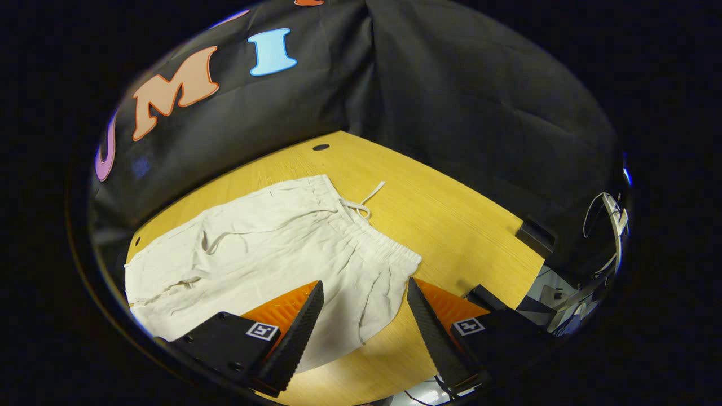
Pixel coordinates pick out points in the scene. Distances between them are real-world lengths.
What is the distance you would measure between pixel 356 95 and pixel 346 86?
66 millimetres

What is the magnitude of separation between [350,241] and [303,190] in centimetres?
17.7

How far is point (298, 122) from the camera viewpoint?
545 mm

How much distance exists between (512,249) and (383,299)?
215 millimetres

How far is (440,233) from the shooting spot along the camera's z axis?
0.810 ft

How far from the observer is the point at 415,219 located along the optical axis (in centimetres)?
27.6

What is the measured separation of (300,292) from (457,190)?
0.332 metres

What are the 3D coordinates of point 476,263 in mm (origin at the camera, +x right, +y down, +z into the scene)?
(155, 85, 197)

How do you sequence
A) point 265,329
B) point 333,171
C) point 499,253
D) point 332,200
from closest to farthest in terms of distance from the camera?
point 265,329 < point 499,253 < point 332,200 < point 333,171

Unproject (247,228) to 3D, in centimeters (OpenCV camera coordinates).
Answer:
(-20.9, 4.4, 27.9)

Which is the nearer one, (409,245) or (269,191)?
(409,245)

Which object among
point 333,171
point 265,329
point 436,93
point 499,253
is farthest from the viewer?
point 436,93

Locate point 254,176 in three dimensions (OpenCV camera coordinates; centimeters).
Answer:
(-31.0, -10.2, 44.5)

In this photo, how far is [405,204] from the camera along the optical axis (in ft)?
1.003

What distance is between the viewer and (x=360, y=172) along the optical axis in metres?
0.403

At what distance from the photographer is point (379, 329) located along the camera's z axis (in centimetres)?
14.6

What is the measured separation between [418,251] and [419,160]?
68.0cm

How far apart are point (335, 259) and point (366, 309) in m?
0.084

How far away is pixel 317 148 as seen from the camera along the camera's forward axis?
1.797 feet

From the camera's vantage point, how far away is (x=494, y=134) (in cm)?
49.8

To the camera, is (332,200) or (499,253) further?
(332,200)

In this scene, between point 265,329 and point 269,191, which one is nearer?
point 265,329

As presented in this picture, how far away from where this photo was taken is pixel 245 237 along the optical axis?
0.260m
